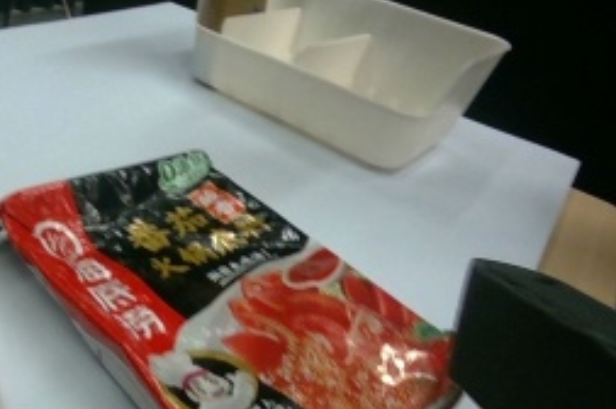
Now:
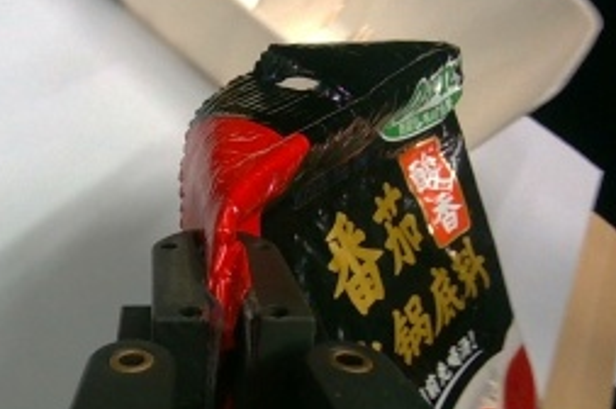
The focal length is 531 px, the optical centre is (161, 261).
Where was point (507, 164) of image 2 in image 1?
[493, 157]
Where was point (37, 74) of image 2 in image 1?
[171, 117]
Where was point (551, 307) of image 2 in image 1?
[543, 224]
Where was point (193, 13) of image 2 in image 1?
[257, 78]
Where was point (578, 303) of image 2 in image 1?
[574, 231]
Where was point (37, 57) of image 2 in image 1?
[169, 111]
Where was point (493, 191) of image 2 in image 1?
[486, 170]
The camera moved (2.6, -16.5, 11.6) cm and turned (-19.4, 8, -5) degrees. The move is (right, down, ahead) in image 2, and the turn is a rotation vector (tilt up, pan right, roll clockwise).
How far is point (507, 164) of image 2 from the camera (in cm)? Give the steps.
Same point in image 1: (493, 157)
Lens distortion: small
Without the rotation = (493, 157) rotated by (19.4, -8, 5) degrees = (445, -4)
Disparity in y = -4 - 164 = -168 px
Pixels from centre = -4 - 261 = -265 px
Depth = (focal length × move down - pixels from centre × move ahead) / disparity = (531 × (-16.5) - (-265) × 11.6) / (-168) = (-8761.5 - (-3074)) / (-168) = -5687.5 / (-168) = 33.9 cm
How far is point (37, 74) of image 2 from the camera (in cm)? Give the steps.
Same point in image 1: (171, 117)
Lens distortion: small
Without the rotation = (171, 117) rotated by (19.4, -8, 5) degrees = (115, -108)
Disparity in y = -108 - 74 = -182 px
Pixels from centre = -108 - 261 = -369 px
Depth = (focal length × move down - pixels from centre × move ahead) / disparity = (531 × (-16.5) - (-369) × 11.6) / (-182) = (-8761.5 - (-4280.4)) / (-182) = -4481.1 / (-182) = 24.6 cm
